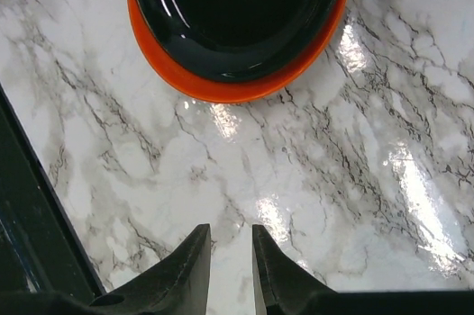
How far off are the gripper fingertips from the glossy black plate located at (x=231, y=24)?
Straight-line range from the fingertips to the glossy black plate: 14.7 cm.
